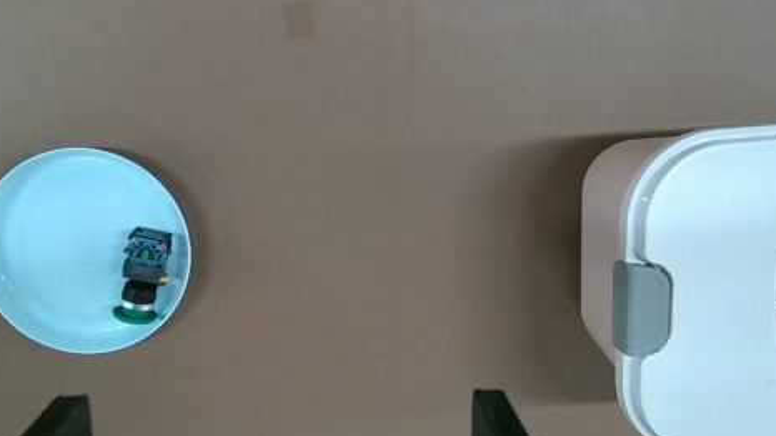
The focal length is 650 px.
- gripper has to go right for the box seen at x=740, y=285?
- yes
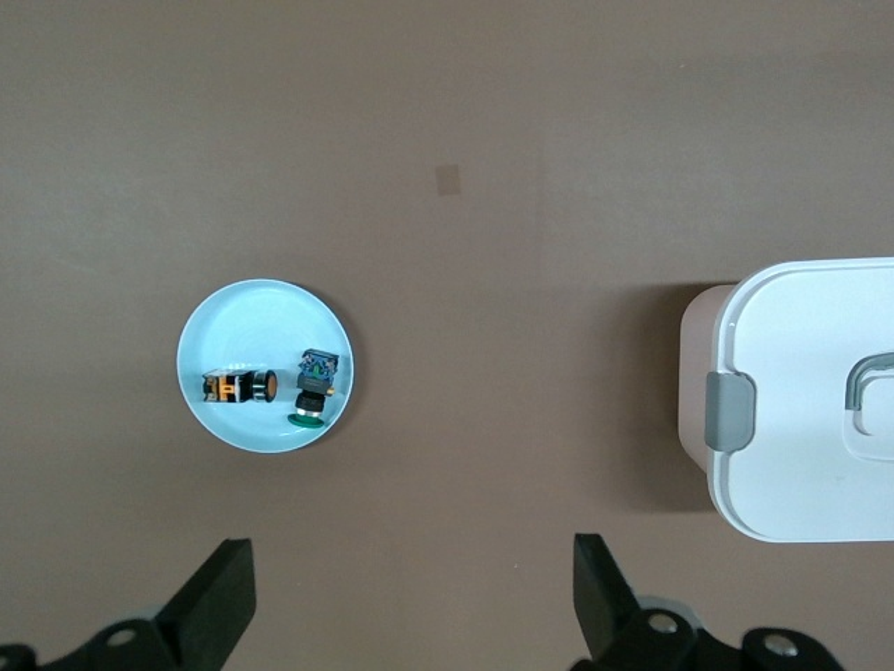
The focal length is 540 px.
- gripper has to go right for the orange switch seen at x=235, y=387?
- no
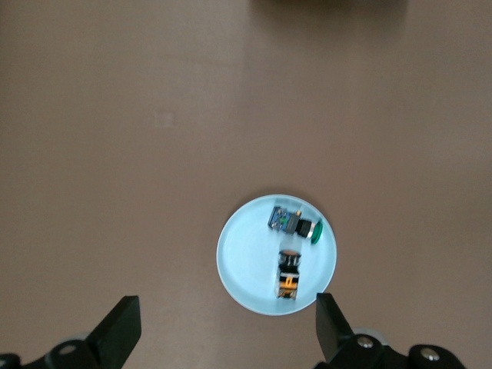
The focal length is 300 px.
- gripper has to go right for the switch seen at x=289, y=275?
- yes
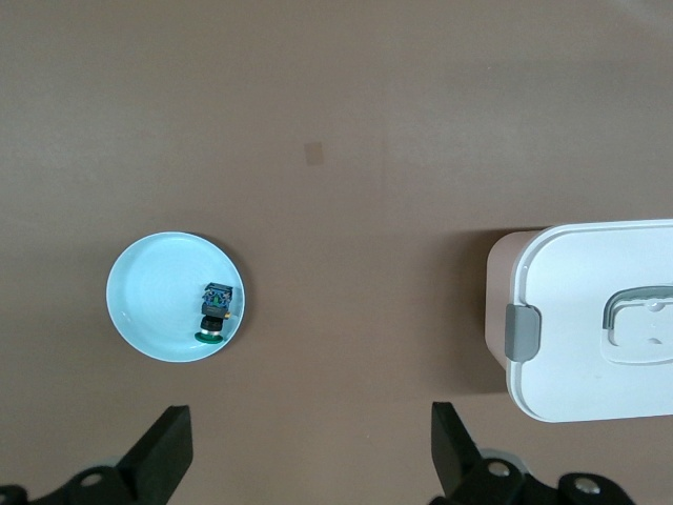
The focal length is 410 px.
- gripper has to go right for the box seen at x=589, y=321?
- yes
